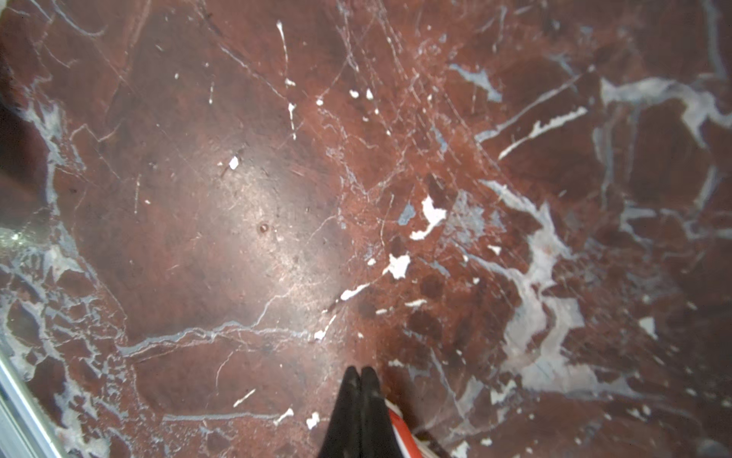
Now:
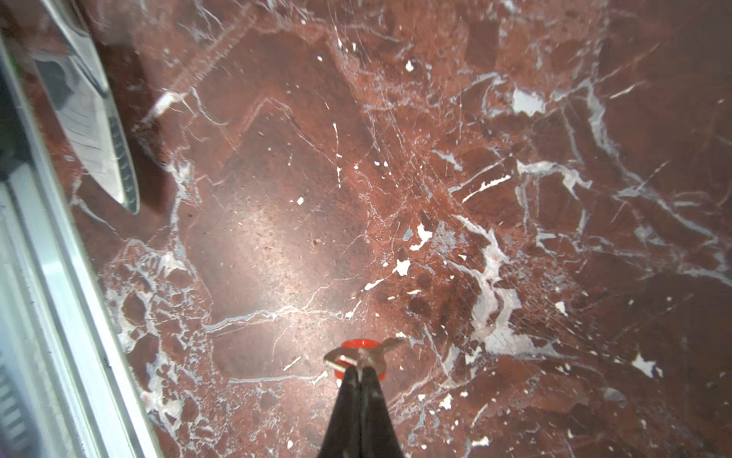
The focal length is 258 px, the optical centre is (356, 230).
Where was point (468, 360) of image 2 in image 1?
[495, 398]
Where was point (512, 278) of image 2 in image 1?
[574, 281]
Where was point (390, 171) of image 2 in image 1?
[378, 107]
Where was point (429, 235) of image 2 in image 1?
[441, 215]
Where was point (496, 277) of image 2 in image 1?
[548, 281]
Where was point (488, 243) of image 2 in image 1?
[539, 226]
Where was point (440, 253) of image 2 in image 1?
[459, 243]
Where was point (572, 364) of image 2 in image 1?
[654, 407]
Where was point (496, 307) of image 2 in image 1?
[543, 326]
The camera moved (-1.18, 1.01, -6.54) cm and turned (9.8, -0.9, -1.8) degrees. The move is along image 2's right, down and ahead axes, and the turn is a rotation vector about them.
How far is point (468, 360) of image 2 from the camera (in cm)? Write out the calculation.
In image 1: (495, 398)
Lens distortion: small, but non-square pixels can throw off triangulation
Estimated depth ≈ 16.0 cm
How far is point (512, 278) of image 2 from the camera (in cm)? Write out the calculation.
In image 1: (574, 281)
Lens distortion: small
Corrected for the turn = (574, 281) rotated by (-9.8, 0.9, 1.8) degrees = (590, 338)
Disparity in x = 590 - 512 = 78 px
Pixels from centre = 590 - 356 = 234 px
Depth = (focal length × move right - pixels from centre × move ahead) / disparity = (258 × (-1.18) - 234 × (-6.54)) / 78 = (-304.44 - (-1530.36)) / 78 = 1225.92 / 78 = 15.7 cm
